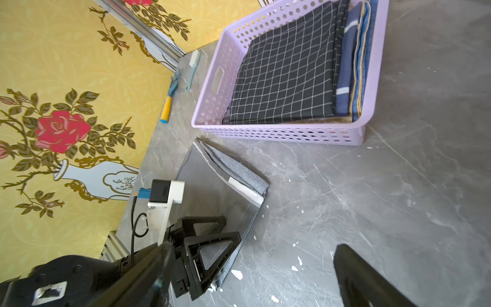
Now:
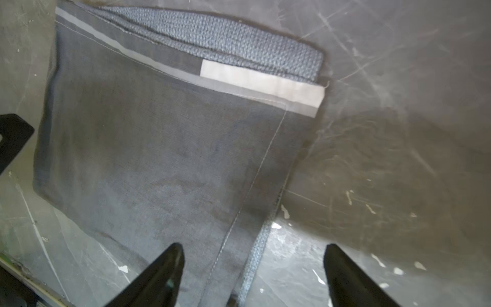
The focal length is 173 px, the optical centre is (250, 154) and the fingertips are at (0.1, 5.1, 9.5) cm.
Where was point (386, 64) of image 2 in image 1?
[343, 189]
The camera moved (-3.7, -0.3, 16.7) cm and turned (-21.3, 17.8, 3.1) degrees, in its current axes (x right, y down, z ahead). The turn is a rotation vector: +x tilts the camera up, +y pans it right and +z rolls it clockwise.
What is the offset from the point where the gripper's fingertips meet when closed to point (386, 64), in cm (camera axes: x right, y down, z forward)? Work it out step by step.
Same point in image 1: (343, 189)
Lens distortion: small
With the camera's turn undone = (343, 189) rotated by (21.3, -17.8, -3.1) degrees = (281, 120)
Shift in x = 281 − 386 = -105 px
Pixels from centre = 281 − 250 = 31 px
Depth = (focal length × move right − pixels from centre × move ahead) / shift = (173 × (-3.7) − 31 × 16.7) / (-105) = (-640.1 − 517.7) / (-105) = -1157.8 / (-105) = 11.0 cm
Right of the camera ≈ 8.7 cm
Down from the camera ≈ -5.3 cm
From the fingertips = (right, down, depth) − fingertips = (8.7, -5.3, 11.0) − (0.1, 5.1, 9.5) = (8.6, -10.4, 1.5) cm
Between the fingers? no
